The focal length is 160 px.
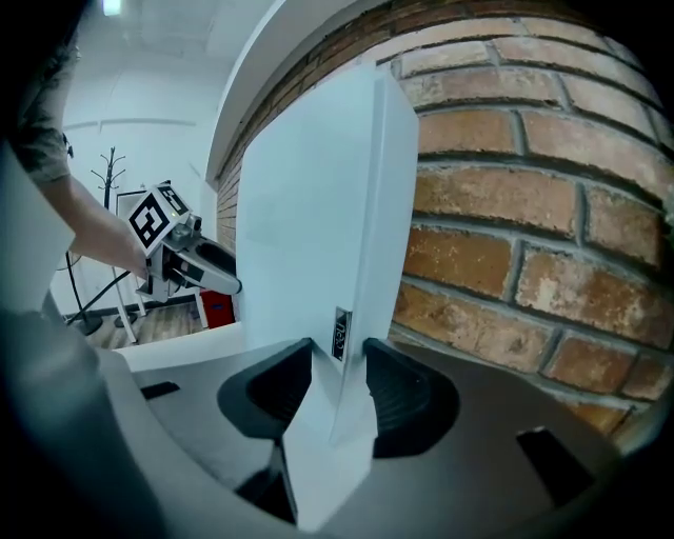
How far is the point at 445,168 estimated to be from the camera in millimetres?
117

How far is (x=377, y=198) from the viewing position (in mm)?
76

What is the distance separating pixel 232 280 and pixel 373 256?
20.4 centimetres

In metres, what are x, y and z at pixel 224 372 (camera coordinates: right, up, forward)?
(-0.045, -0.043, 0.048)

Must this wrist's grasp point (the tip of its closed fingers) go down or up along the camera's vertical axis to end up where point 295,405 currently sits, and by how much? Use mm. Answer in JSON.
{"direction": "down", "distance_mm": 29}

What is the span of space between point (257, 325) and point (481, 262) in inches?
8.93

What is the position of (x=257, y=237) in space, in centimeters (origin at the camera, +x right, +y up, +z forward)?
(-8.0, 2.6, 14.7)

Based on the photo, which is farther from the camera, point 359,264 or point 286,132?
point 286,132

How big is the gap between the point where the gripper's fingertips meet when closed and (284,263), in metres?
0.064

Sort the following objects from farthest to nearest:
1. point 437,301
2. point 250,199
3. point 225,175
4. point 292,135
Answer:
point 225,175 → point 250,199 → point 437,301 → point 292,135

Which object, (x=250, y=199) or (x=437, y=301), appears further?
(x=250, y=199)

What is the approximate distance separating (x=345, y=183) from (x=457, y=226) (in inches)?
4.15

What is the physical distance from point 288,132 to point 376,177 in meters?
0.105

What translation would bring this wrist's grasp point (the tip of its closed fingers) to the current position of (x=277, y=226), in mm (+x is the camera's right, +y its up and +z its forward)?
(-43, 83, 17)

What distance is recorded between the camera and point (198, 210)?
4.732 feet

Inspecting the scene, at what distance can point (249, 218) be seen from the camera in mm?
158

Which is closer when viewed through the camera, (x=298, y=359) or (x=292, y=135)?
(x=298, y=359)

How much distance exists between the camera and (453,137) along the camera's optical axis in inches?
4.12

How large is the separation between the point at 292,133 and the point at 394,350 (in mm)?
173

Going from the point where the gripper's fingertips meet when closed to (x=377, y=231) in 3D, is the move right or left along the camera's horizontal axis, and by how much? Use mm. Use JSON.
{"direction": "right", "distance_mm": 27}

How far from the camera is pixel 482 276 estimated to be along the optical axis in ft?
0.347

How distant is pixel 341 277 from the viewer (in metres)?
0.089

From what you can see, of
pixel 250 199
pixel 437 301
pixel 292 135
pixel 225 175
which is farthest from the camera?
pixel 225 175

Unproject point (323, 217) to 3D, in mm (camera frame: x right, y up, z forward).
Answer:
(-9, 28, 95)

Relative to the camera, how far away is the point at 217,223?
144.0 cm

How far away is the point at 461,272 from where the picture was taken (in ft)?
0.388

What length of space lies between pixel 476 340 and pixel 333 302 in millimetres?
136
